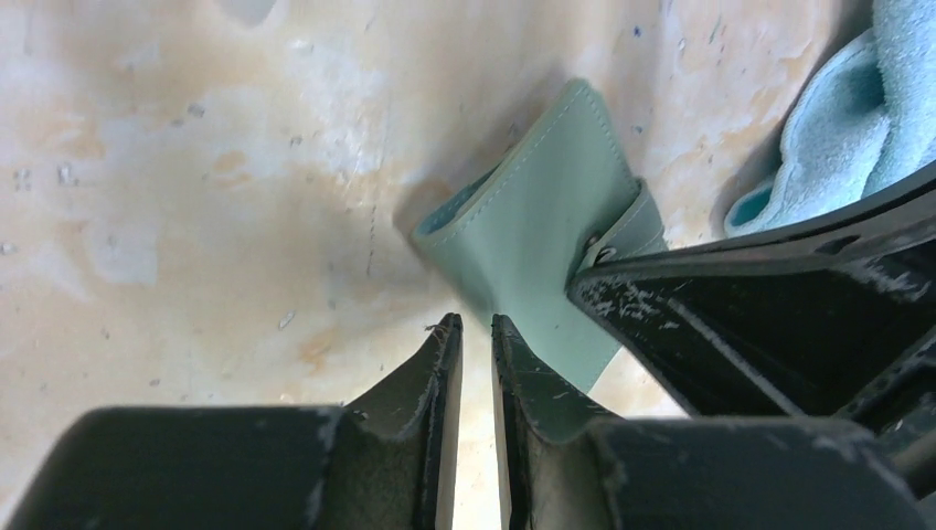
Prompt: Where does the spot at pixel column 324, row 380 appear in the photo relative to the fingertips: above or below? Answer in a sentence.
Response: The spot at pixel column 324, row 380 appears below the fingertips in the photo.

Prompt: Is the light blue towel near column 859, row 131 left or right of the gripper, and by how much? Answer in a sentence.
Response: To line the gripper up with the light blue towel, it needs to move 7.4in right.

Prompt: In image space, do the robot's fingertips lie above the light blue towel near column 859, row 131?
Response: No.

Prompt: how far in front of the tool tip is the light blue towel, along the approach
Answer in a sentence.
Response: The along-axis distance from the fingertips to the light blue towel works out to 4.6in.

